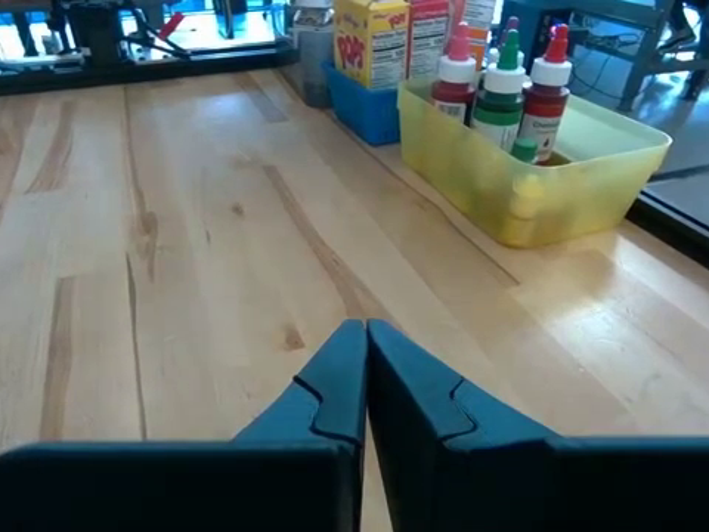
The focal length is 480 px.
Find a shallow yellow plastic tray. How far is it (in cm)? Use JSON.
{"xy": [535, 206], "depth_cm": 30.9}
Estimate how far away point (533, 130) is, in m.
0.380
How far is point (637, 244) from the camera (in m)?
0.340
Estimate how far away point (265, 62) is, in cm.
67.5
